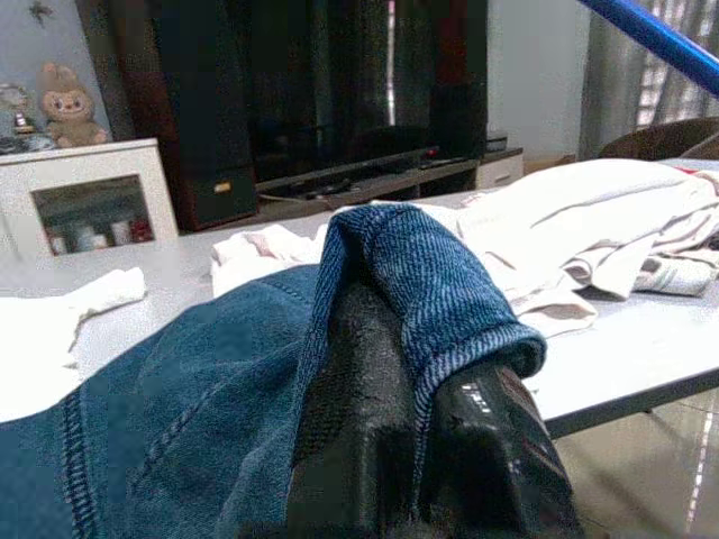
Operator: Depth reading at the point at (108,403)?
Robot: 0.246 m
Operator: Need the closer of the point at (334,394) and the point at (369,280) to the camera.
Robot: the point at (334,394)
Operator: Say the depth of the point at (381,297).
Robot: 0.079 m
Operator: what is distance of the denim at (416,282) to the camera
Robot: 0.072 m
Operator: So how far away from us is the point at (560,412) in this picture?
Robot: 0.270 m
